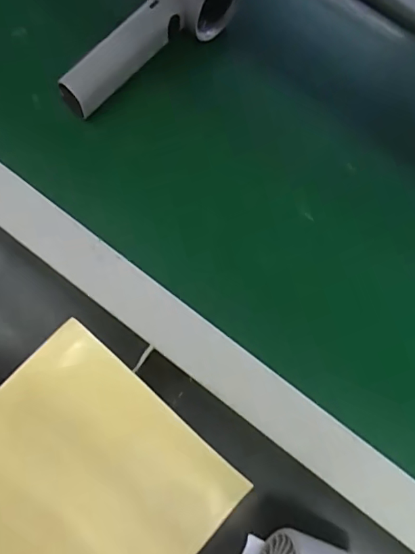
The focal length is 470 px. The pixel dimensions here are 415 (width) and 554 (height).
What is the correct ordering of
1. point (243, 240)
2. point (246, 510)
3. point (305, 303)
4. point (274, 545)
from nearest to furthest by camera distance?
point (274, 545)
point (246, 510)
point (243, 240)
point (305, 303)

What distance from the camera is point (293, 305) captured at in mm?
666

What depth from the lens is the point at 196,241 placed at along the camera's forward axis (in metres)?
0.571

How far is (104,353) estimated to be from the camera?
29.0 cm

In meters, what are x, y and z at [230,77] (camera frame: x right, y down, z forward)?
(0.019, -0.164, 0.395)

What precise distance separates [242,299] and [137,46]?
0.386 metres

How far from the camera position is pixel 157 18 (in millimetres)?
329

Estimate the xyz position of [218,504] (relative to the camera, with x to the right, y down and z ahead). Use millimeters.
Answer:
(6, 134, 281)

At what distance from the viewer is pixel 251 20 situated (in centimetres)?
37.8

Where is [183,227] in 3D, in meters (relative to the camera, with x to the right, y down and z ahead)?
(-0.028, -0.057, 0.545)

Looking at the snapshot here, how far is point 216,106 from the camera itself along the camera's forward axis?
408 millimetres

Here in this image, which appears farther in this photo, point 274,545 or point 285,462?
point 285,462

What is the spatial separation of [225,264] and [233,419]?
1.094 ft

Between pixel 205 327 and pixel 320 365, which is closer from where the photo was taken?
pixel 205 327

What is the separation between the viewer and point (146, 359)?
29.4cm

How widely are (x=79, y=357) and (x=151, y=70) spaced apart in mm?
217

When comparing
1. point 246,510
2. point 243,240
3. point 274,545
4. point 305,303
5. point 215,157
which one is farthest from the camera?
point 305,303

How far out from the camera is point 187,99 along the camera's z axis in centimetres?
38.9

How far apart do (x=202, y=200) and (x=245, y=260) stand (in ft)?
0.409

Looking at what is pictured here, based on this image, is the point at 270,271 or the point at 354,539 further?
the point at 270,271

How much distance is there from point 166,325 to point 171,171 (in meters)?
0.211

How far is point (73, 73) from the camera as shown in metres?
0.315

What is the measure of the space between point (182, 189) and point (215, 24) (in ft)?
0.543
